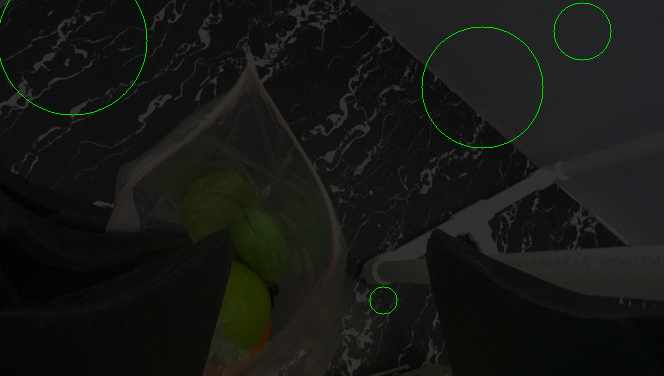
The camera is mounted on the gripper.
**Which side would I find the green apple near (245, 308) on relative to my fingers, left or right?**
left

